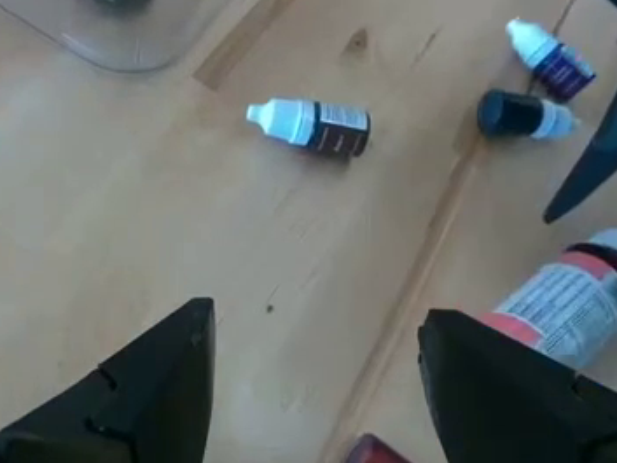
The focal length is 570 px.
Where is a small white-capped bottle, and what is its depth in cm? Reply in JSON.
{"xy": [320, 126], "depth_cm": 22.1}
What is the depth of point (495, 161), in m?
0.260
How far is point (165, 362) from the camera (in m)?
0.077
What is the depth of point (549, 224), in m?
0.255
